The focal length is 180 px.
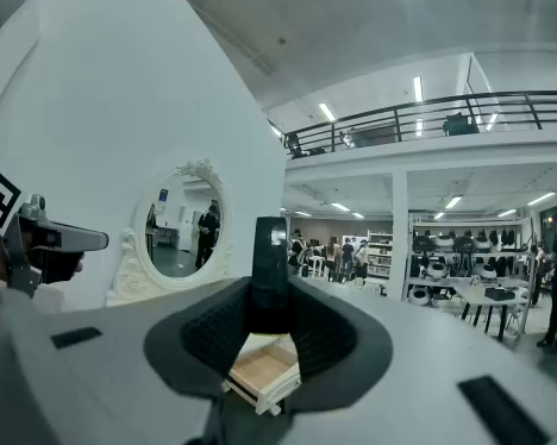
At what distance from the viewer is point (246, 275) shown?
1294 mm

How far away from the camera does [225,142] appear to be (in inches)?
40.21

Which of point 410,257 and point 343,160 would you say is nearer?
point 410,257

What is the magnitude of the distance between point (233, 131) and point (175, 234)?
2.460 feet

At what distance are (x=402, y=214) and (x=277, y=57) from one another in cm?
433.8

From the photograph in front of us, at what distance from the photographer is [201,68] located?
0.81 metres

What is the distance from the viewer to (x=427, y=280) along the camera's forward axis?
220.6cm

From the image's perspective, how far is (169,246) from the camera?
0.89 metres

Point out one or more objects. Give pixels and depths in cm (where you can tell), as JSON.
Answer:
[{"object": "open wooden drawer", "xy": [262, 371]}, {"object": "case", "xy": [269, 250], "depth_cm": 11.0}]

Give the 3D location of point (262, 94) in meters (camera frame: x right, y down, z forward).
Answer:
(-0.449, -3.697, 4.398)

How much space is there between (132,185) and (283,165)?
1.24 m

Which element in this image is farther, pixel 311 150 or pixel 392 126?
pixel 311 150

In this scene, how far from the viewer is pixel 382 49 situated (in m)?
2.38

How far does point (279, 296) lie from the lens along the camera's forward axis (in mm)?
103

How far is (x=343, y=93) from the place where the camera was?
12.785ft

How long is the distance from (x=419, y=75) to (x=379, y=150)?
8.902 ft

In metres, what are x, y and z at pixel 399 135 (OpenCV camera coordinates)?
(2.090, -1.412, 2.517)

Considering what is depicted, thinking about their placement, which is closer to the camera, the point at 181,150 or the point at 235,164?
the point at 181,150
